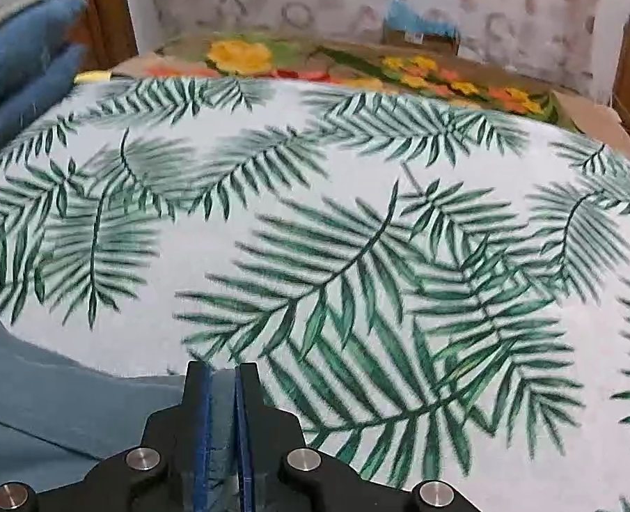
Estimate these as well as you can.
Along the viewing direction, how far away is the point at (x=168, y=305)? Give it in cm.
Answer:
19.6 cm
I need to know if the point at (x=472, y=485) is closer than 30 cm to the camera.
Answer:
Yes
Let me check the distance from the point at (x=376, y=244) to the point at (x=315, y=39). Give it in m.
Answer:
1.289 m
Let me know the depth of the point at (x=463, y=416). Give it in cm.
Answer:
16.2 cm
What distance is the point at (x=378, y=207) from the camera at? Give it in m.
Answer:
0.253 m
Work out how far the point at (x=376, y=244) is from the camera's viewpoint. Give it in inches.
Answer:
9.0 in
